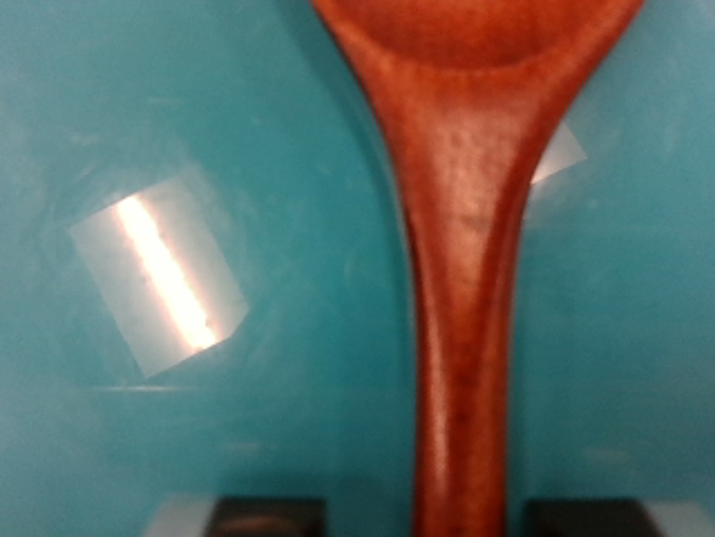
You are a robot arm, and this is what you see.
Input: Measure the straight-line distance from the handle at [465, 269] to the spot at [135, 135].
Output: I'd say 38 mm.
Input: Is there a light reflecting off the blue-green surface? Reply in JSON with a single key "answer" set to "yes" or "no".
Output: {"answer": "yes"}
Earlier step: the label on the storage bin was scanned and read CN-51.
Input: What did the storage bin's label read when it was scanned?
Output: CN-51
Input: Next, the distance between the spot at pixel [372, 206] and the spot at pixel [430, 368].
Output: I'd say 18 mm.
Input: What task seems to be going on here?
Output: Possibly picking up a wooden spoon
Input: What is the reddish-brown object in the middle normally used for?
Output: Stirring or serving food
